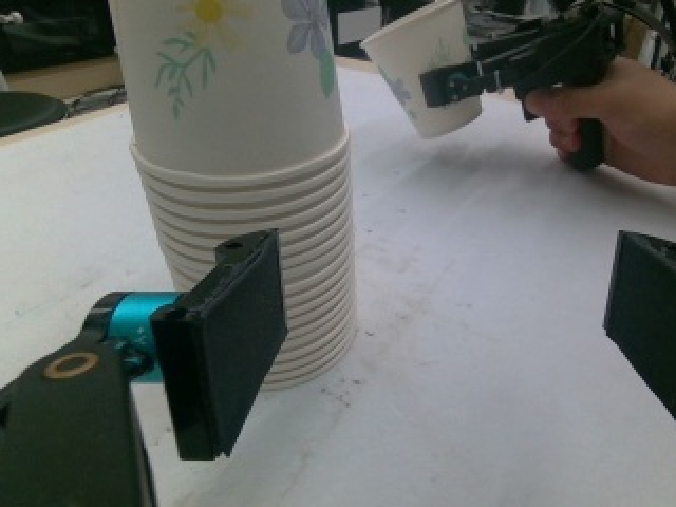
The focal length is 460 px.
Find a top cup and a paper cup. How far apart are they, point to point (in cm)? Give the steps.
Top cup: at (229, 70), depth: about 11.9 cm
Paper cup: at (419, 45), depth: about 30.5 cm
Difference across the image: about 10.6 cm
Depth difference = 30.5 - 11.9 = 18.6 cm
Straight-line distance = sqrt(difference across the image^2 + depth difference^2) = sqrt(10.6^2 + 18.6^2) = 21.4 cm
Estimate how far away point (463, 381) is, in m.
0.194
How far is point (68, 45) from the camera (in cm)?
218.6
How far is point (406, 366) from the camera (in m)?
0.199
